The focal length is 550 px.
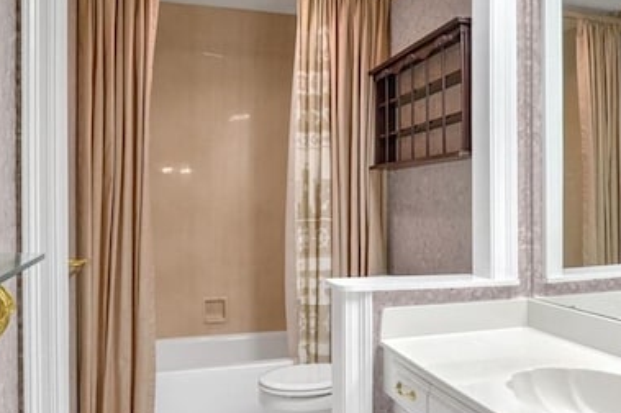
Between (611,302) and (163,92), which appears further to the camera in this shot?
(163,92)

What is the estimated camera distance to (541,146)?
194 cm

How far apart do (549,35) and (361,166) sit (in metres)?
1.48

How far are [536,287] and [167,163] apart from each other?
2.55 meters

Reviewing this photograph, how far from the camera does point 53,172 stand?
64.1 inches

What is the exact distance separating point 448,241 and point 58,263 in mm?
1717

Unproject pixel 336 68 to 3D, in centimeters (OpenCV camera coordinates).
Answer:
(16, -81, 322)

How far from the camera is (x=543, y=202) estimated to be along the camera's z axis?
194 cm

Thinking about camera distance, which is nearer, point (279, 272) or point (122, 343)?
point (122, 343)

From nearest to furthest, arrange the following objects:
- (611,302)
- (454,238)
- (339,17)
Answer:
(611,302), (454,238), (339,17)

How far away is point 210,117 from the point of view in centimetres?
376

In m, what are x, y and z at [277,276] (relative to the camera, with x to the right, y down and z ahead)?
(-0.22, 0.49, 3.86)

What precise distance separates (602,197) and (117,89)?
2329mm

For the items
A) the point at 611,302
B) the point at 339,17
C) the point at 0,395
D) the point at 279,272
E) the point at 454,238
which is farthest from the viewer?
the point at 279,272

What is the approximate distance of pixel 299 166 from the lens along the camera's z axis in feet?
10.5

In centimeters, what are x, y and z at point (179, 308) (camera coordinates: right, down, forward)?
(-86, 68, 369)

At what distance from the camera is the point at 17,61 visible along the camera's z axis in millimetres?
1556

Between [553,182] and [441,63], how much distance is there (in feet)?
2.82

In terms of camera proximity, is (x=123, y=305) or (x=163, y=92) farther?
(x=163, y=92)

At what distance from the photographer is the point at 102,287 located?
283cm

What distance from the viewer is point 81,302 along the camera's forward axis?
9.17ft

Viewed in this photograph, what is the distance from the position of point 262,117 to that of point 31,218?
2414 mm

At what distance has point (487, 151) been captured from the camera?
1978 mm
